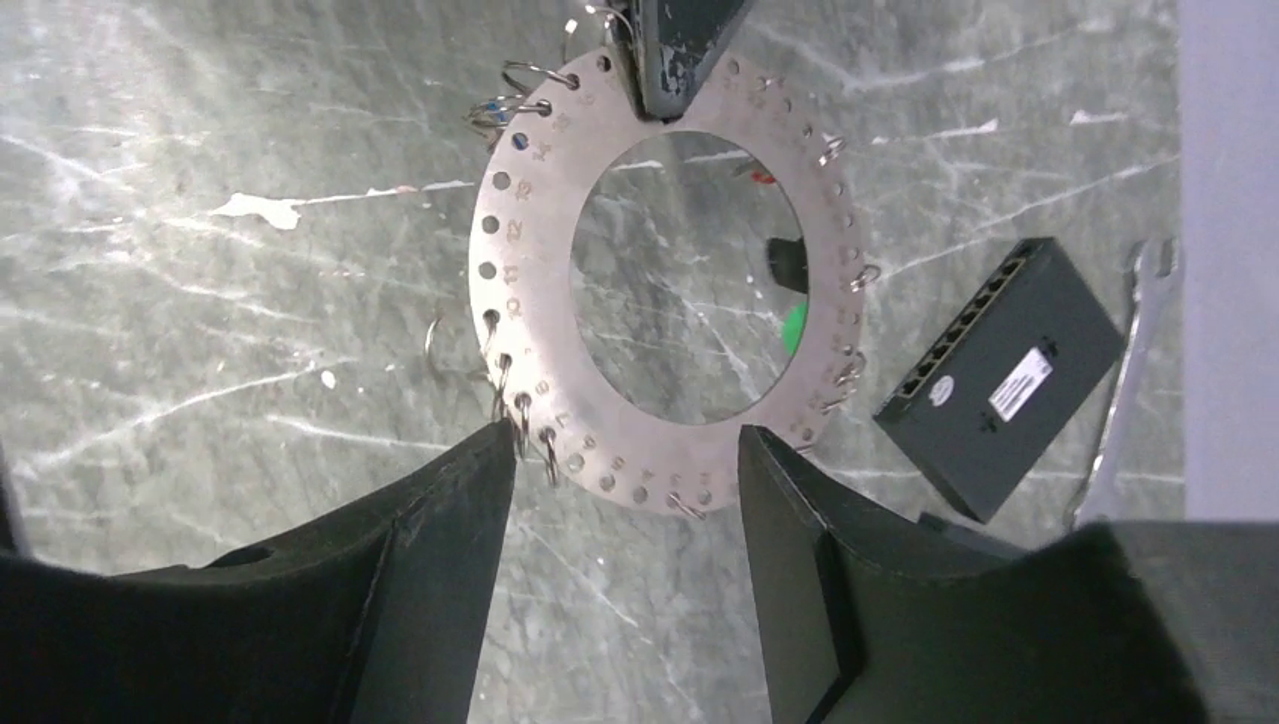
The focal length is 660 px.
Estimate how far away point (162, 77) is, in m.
0.283
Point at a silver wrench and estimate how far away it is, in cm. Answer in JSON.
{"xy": [1122, 379], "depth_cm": 46.0}
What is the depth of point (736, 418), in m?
0.201
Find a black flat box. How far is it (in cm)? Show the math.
Location: (1002, 379)
Opposite edges: (924, 476), (1085, 284)
Apparent size = √((1085 − 924)² + (476 − 284)²) = 251 px
Actual size ≈ 16.0 cm
Depth = focal length × actual size / apparent size = 660 × 16.0 / 251 = 42.1 cm
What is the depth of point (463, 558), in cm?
11.2
